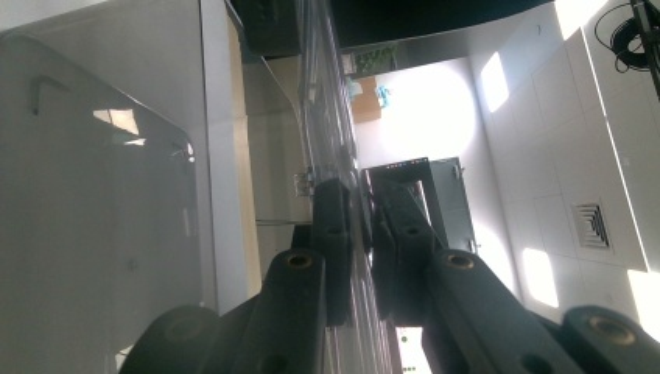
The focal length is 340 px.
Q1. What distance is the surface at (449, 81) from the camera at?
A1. 169.7 inches

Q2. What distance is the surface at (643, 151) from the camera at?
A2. 88.5 inches

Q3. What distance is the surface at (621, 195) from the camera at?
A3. 97.4 inches

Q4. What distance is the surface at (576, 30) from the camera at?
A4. 102.8 inches

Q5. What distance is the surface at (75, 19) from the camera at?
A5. 6.0 inches

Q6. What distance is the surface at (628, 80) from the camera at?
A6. 89.5 inches

